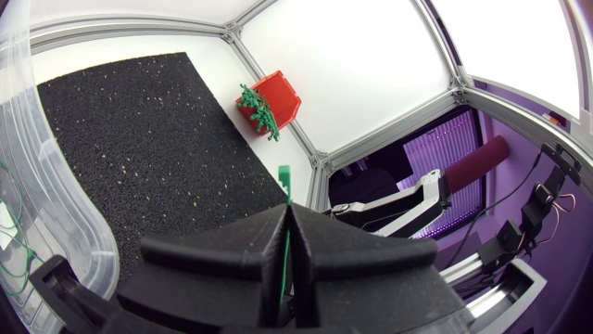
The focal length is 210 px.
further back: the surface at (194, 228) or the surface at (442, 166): The surface at (442, 166)
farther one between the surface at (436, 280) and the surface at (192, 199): The surface at (192, 199)
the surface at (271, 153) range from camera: 645 mm
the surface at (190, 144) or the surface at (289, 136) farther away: The surface at (289, 136)
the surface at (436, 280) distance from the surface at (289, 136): 816 mm
